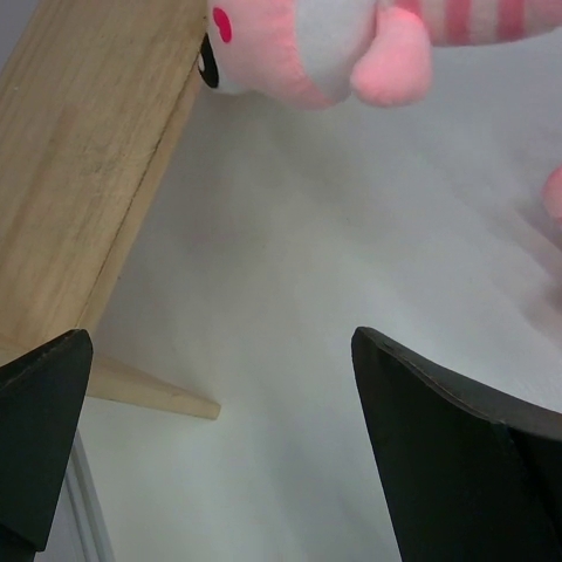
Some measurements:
Would the pink leg seen at 391,76 remain out ahead of the end effector after it moves 4 centimetres forward?
Answer: yes
the pink striped animal seen at 308,53 less than 30 centimetres from the end effector fingertips
Answer: yes
Would a move to the left bring the gripper in line with the pink leg seen at 391,76?
Answer: no
